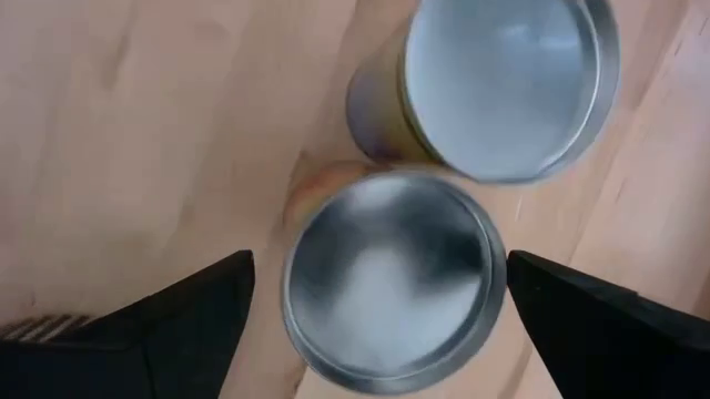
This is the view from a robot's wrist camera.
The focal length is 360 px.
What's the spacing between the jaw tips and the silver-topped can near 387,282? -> Approximately 0.6 centimeters
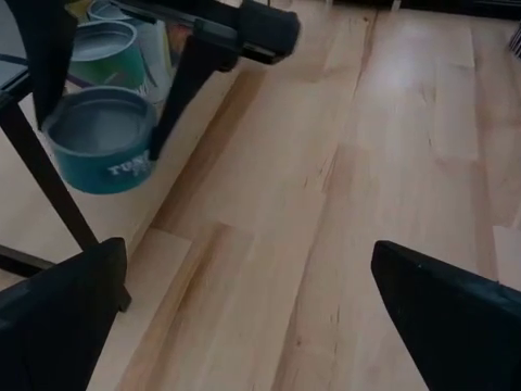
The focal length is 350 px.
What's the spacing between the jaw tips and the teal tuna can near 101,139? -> Approximately 13.3 centimeters
